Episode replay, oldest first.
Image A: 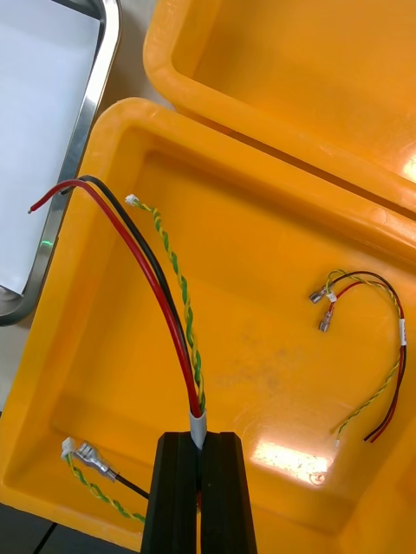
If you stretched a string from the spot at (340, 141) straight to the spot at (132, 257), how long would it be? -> approx. 18.0 centimetres
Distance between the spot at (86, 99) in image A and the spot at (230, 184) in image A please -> approx. 11.4 centimetres
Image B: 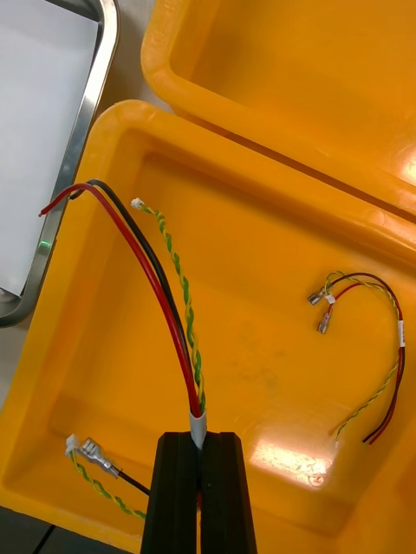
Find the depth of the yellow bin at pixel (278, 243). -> approx. 26.8 centimetres
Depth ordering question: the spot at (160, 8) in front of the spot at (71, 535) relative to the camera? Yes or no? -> yes
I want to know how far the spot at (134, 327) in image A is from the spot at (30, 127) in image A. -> approx. 17.3 centimetres
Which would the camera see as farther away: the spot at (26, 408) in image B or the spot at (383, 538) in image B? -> the spot at (383, 538) in image B
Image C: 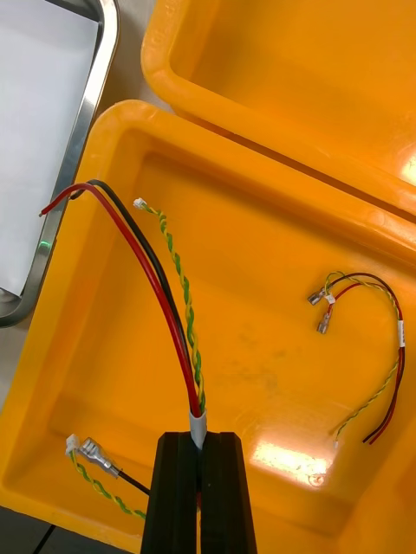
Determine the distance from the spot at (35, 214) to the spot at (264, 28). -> approx. 21.5 centimetres
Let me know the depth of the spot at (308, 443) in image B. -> approx. 30.9 centimetres
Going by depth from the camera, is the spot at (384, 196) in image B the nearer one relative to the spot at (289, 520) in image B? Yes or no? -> yes
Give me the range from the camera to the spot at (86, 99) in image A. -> approx. 21.9 centimetres
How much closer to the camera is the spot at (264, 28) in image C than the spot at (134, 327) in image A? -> 5.4 centimetres
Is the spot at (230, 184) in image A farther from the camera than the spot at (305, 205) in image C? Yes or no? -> yes
